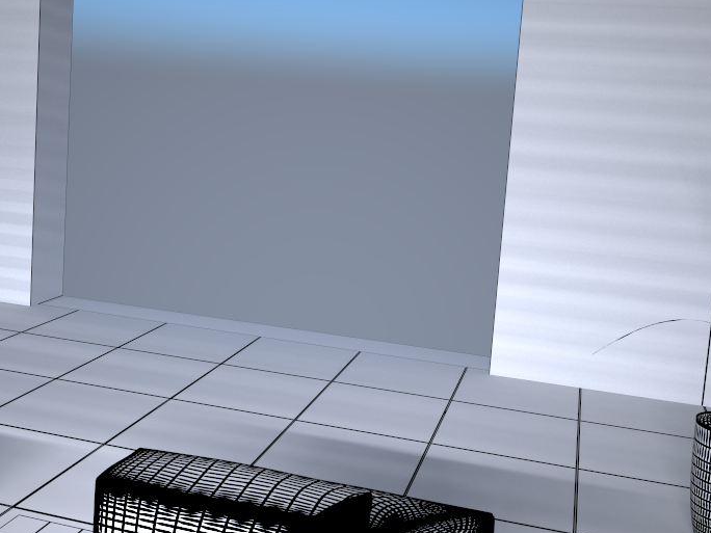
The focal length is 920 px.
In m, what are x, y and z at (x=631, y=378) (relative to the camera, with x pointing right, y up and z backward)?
(1.42, -0.57, -4.84)

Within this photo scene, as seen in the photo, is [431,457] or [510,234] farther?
[510,234]

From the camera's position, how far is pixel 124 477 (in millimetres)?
2108

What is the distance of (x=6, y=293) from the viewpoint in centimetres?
570

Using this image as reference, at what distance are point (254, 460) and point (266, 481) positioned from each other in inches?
60.8

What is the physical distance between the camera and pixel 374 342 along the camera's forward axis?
5489 mm

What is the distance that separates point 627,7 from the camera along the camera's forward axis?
14.9 feet

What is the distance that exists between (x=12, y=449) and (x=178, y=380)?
107cm

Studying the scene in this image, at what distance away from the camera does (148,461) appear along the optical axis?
2196mm

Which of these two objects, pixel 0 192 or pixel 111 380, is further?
pixel 0 192

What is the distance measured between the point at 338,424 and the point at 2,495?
1.47 metres

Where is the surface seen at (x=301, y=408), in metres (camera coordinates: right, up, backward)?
(-0.25, -0.65, -4.26)

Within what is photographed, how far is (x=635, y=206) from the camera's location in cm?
469

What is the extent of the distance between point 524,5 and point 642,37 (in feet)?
1.99

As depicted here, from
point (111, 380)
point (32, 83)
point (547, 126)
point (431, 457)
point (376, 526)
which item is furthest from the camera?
point (32, 83)

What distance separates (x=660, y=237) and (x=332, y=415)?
1.90 meters

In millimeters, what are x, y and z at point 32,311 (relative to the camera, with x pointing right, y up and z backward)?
(-1973, -273, -5560)

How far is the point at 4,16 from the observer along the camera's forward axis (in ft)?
17.7

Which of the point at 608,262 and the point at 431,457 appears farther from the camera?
the point at 608,262

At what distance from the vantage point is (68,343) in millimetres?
4966

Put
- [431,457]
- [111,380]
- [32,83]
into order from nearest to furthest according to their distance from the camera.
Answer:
[431,457]
[111,380]
[32,83]

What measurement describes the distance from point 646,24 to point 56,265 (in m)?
3.84

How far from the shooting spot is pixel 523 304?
4.91 metres
